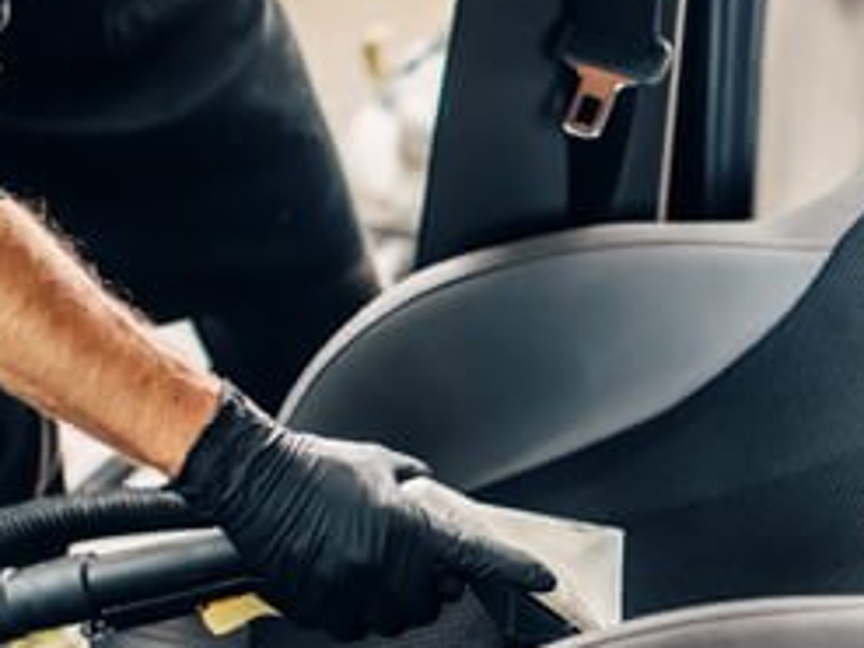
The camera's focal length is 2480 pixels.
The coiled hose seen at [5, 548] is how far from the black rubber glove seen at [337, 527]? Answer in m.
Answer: 0.18 m
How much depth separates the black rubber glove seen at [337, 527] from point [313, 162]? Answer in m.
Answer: 0.34 m
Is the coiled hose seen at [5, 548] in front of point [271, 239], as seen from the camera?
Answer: yep
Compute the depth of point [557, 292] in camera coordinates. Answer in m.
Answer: 1.32 m
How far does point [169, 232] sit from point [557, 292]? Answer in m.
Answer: 0.28 m
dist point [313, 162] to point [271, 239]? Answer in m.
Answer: 0.05 m
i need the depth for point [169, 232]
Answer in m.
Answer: 1.47 m
